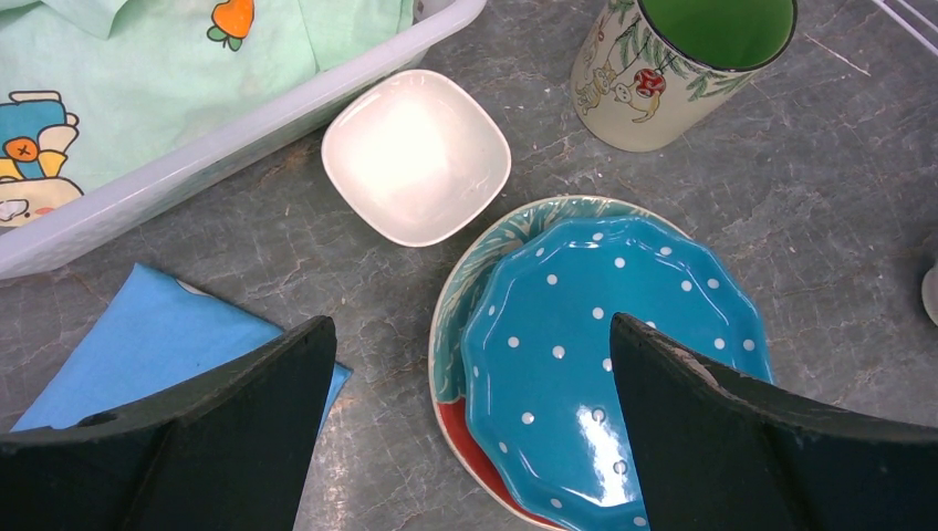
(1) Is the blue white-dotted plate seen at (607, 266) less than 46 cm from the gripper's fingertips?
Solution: yes
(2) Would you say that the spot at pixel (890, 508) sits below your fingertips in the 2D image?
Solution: yes
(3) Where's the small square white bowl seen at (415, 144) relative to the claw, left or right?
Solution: left
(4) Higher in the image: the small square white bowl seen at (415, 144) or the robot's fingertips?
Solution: the small square white bowl seen at (415, 144)
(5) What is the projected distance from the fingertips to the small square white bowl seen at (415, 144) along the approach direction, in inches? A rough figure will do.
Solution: about 7 in
